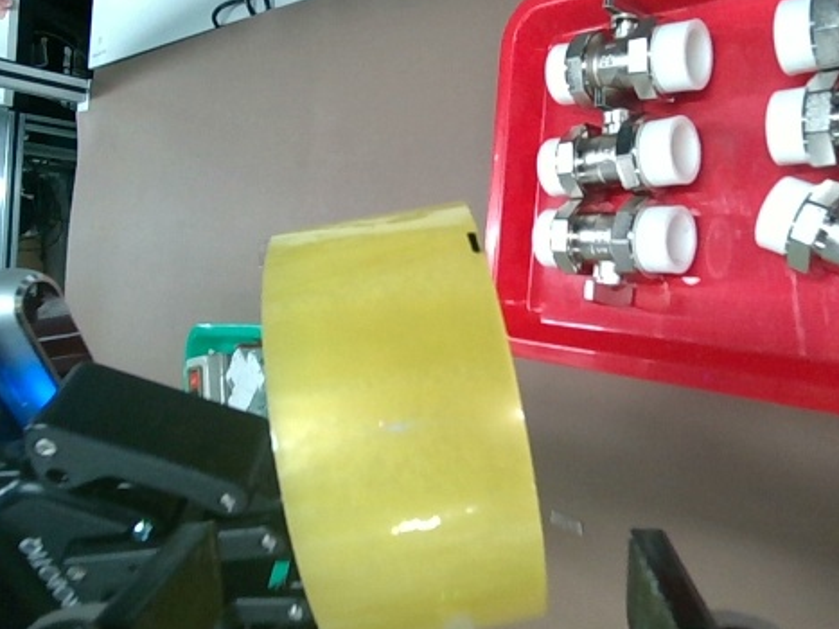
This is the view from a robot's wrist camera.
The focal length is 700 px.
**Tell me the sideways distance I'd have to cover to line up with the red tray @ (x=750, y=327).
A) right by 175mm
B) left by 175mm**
A)

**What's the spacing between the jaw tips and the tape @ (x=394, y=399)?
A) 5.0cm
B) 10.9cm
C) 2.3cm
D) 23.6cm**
A)

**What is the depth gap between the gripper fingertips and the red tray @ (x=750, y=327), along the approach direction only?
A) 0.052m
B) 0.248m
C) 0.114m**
B)

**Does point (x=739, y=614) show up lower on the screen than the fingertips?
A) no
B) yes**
B)

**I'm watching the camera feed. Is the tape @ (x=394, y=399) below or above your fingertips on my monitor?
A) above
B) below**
A)

